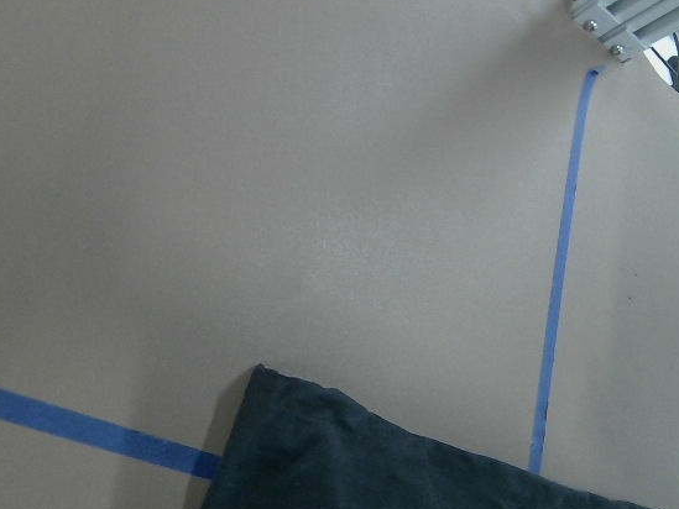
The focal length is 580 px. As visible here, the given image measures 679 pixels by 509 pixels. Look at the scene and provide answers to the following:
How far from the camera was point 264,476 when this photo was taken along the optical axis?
0.243 meters

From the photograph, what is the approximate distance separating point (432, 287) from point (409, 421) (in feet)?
0.244

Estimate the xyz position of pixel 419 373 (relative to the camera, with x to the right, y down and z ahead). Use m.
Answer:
(0.042, 0.063, 0.301)

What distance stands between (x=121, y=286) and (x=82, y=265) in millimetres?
17

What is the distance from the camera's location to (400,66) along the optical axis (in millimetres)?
342

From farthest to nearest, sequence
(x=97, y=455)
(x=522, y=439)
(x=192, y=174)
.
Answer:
(x=522, y=439)
(x=192, y=174)
(x=97, y=455)

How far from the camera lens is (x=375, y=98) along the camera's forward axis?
1.076ft

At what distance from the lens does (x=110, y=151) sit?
24.7 centimetres

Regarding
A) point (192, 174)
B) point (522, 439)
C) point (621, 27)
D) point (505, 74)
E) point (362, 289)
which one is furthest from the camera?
point (621, 27)

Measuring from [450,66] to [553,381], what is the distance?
0.676ft

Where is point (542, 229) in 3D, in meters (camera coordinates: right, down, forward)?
(0.133, -0.017, 0.377)

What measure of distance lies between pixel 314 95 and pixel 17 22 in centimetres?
13.8

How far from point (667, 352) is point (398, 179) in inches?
10.00

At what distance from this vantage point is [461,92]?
0.365 metres

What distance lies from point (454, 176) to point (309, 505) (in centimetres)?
20.3

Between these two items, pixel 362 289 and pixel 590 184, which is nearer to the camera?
pixel 362 289

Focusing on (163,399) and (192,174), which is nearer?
(163,399)

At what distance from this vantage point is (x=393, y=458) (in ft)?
0.894

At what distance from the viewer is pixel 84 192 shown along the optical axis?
23.7 cm

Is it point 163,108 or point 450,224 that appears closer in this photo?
point 163,108

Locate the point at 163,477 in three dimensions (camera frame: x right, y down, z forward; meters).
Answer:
(-0.070, 0.089, 0.228)

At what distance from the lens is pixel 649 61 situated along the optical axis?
489 mm

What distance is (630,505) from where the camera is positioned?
35.3 cm
